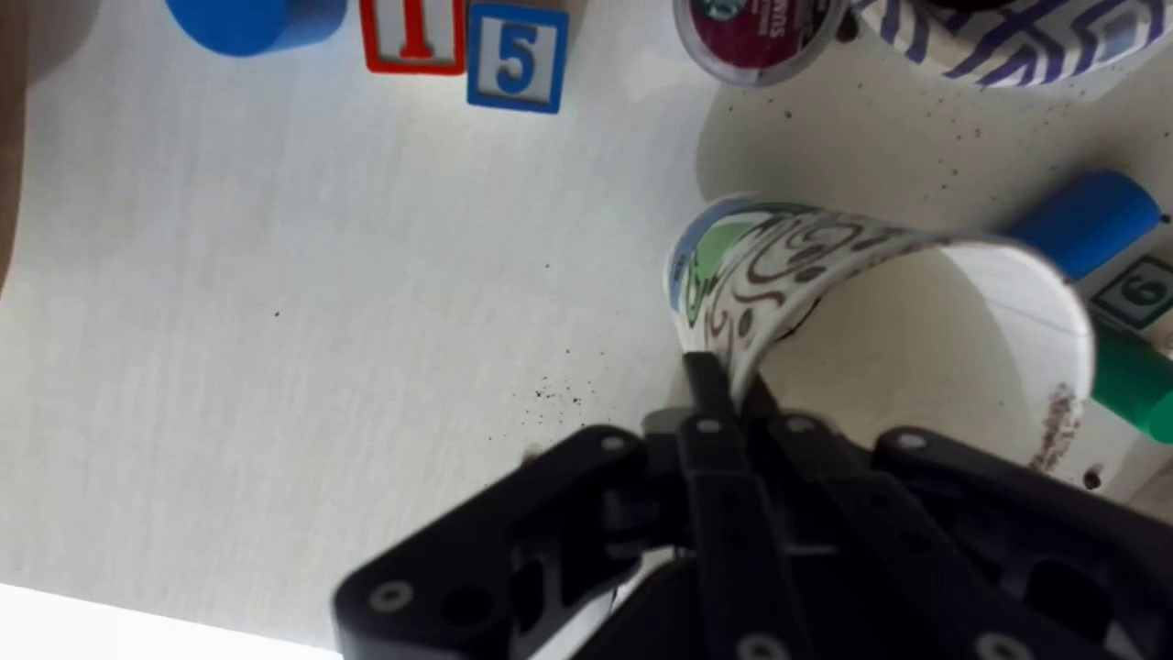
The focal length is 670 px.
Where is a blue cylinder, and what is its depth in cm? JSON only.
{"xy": [1101, 214], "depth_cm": 25.2}
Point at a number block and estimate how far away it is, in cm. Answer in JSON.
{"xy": [515, 33], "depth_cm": 20.2}
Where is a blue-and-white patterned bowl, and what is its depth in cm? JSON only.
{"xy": [1032, 42], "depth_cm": 20.9}
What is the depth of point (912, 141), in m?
0.258
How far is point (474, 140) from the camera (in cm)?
24.6
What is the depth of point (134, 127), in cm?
23.6
